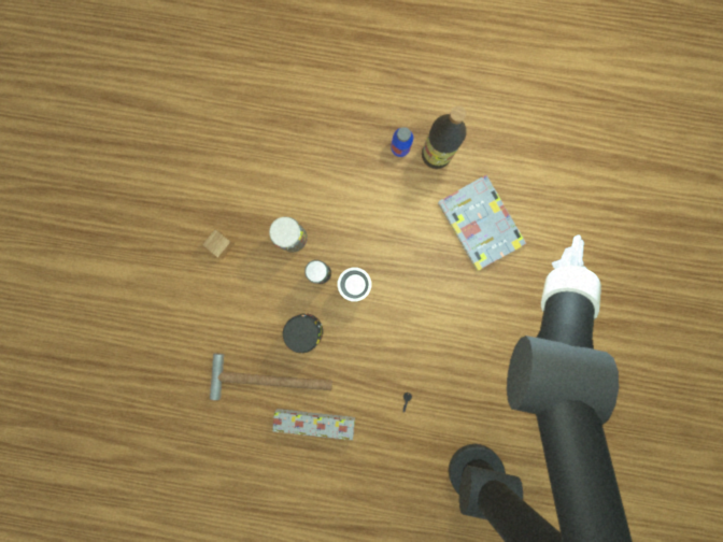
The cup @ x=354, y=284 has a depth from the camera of 1.30 m.
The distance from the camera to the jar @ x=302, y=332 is 1.19 m.
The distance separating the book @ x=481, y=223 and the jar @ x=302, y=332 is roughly 0.50 m.
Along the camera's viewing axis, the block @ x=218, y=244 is 1.26 m out.
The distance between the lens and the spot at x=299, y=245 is 1.23 m.
